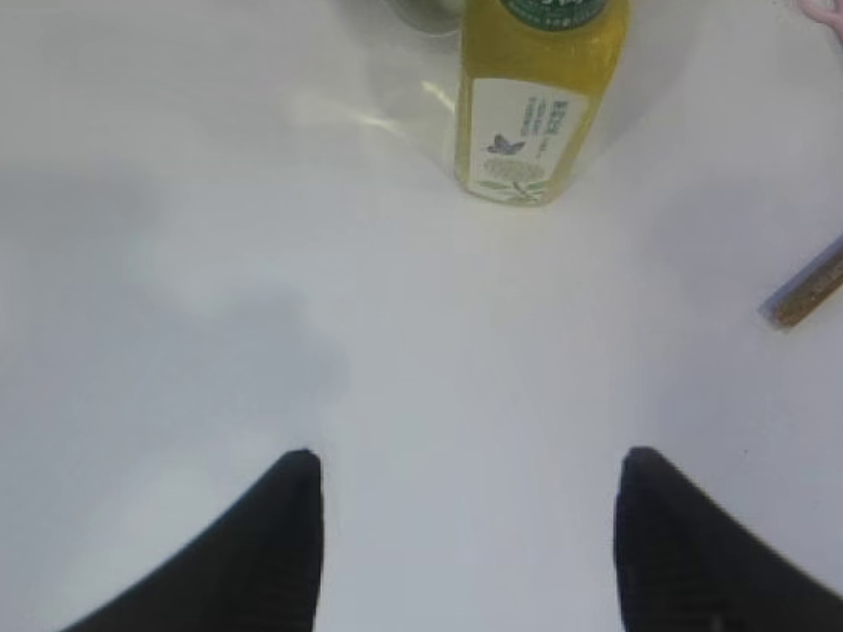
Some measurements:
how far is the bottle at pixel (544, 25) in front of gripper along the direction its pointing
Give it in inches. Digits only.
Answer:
6.5
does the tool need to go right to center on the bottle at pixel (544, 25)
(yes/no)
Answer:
yes
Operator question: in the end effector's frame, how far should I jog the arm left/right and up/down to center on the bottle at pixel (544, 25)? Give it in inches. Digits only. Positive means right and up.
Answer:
(1.0, 2.7)
